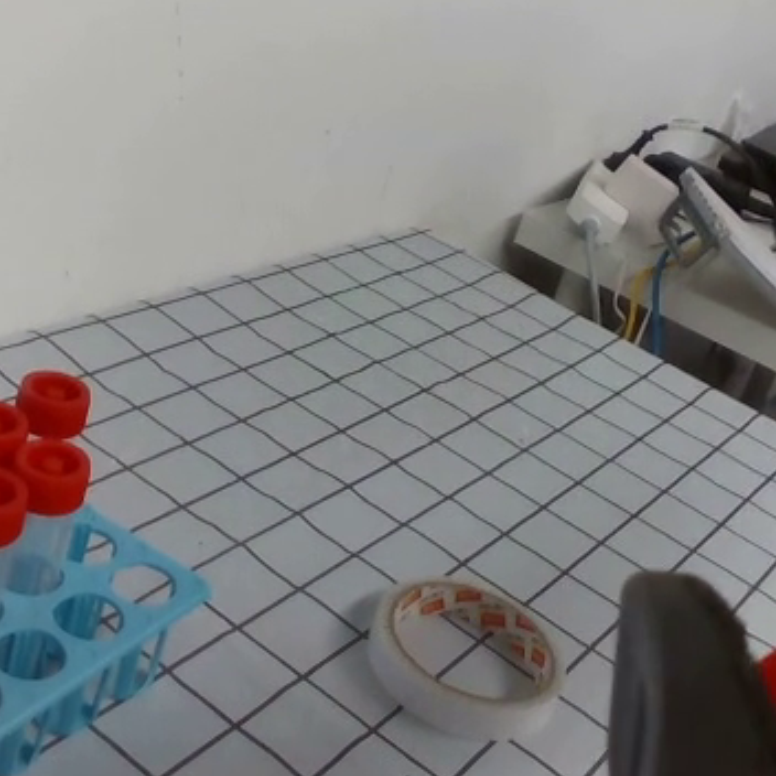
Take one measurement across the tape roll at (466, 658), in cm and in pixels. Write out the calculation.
Real size ≈ 8.2 cm
Opposite edges: (372, 620), (554, 698)
Size in the image = √((554 - 372)² + (698 - 620)²) = 198 px
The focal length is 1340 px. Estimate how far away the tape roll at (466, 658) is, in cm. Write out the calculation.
Depth = focal length × real size / size in the image = 1340 × 8.2 / 198 = 55.5 cm
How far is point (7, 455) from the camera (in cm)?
48.7
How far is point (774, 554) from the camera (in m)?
0.751
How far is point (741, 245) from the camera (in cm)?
113.9
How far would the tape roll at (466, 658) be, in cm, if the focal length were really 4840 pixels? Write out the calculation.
Depth = focal length × real size / size in the image = 4840 × 8.2 / 198 = 200.4 cm
